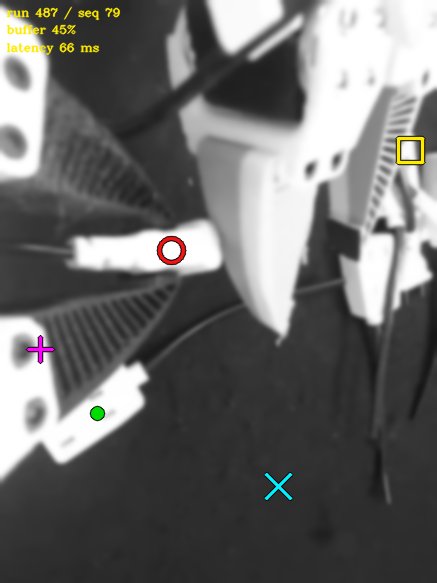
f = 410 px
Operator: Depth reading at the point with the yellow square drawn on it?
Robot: 26.2 centimeters
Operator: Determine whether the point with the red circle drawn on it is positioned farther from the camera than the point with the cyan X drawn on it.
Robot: no
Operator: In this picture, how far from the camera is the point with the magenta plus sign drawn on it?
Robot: 7.6 centimeters
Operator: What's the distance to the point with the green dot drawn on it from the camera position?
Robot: 19.9 centimeters
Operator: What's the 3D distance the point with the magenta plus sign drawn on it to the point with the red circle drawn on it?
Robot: 5.2 centimeters
